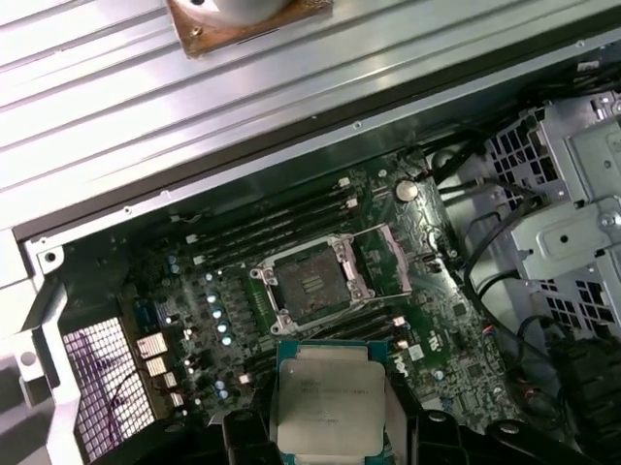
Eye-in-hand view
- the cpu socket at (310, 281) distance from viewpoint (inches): 14
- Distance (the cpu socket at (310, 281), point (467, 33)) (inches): 12
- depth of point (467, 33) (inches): 15
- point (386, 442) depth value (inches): 6
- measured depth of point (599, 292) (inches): 12
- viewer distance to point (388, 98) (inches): 8
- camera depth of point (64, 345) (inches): 9
